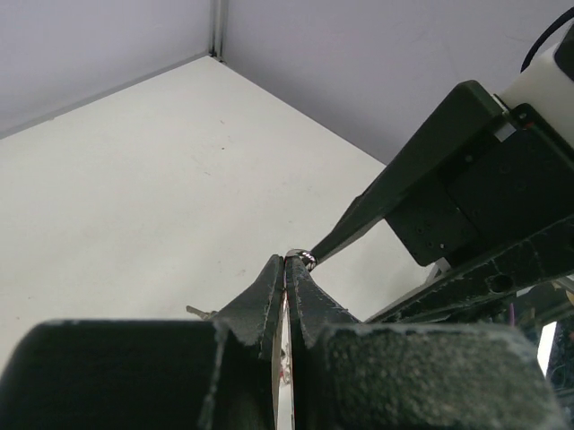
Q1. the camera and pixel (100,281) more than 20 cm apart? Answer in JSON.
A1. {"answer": true}

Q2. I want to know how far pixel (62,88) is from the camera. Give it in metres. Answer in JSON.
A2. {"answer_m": 0.648}

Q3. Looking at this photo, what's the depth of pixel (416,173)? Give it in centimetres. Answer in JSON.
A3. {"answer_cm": 16.8}

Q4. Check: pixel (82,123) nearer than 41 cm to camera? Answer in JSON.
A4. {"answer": false}

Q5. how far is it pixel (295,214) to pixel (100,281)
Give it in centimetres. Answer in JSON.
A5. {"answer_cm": 31.9}

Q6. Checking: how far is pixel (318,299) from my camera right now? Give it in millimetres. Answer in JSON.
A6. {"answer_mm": 94}

